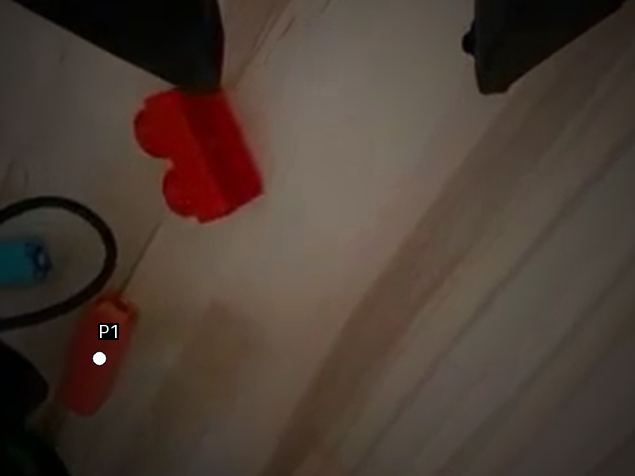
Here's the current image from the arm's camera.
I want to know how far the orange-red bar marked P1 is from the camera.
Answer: ~402 mm
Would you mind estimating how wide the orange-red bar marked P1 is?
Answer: ~30 mm
